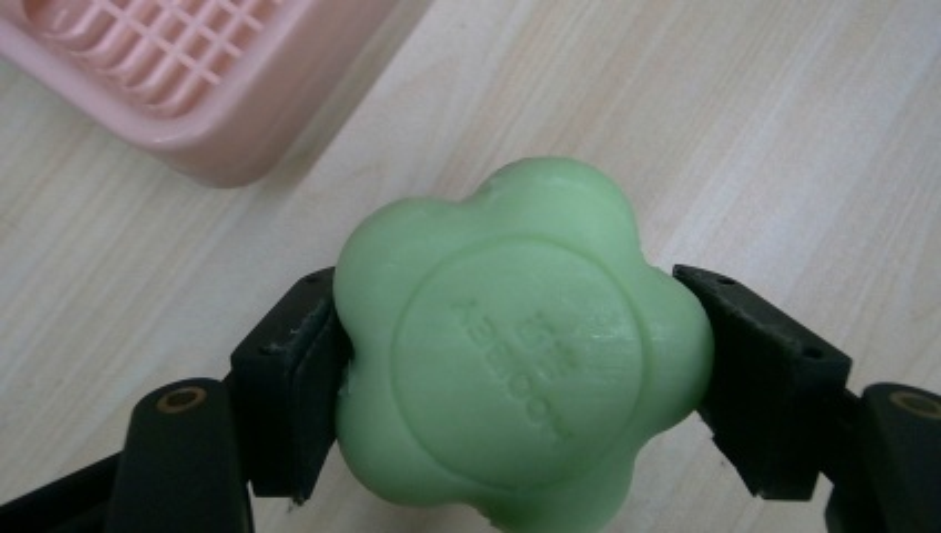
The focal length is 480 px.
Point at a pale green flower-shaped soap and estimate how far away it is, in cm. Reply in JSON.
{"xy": [533, 340], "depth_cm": 6.9}
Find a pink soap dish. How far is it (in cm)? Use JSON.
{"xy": [216, 101], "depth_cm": 11.8}
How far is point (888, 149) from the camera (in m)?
0.155
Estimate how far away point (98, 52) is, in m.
0.134
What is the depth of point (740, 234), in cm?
15.2
